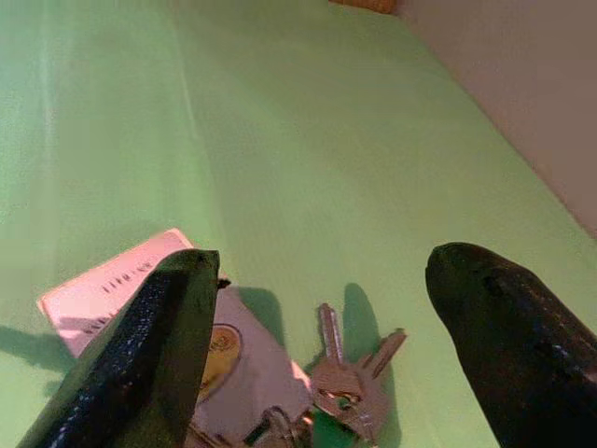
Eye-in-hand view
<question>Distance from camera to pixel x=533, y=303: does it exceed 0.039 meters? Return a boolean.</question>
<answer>true</answer>
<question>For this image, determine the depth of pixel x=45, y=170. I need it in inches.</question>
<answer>6.2 inches</answer>
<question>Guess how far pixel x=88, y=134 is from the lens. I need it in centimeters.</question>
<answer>17.5 centimeters</answer>
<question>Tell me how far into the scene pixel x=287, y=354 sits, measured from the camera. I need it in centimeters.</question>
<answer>14.2 centimeters</answer>
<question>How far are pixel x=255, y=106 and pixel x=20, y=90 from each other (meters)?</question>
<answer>0.119 meters</answer>
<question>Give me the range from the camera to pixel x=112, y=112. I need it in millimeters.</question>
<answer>189 millimeters</answer>
